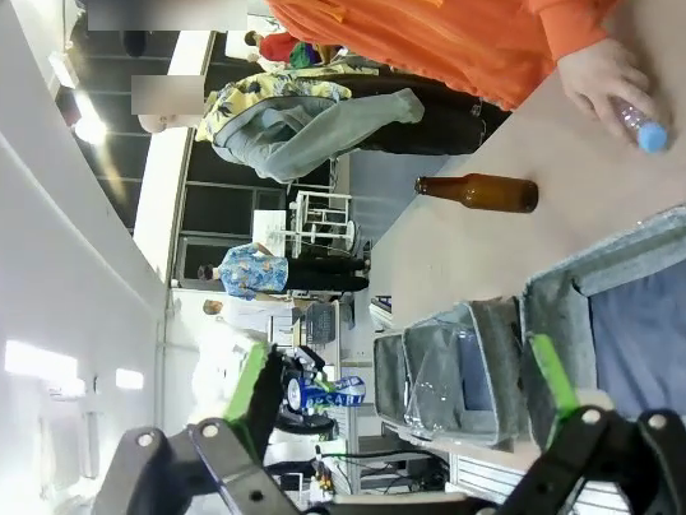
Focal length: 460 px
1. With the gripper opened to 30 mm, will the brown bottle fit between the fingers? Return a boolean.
False
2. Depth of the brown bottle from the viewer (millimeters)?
Approximately 667 mm
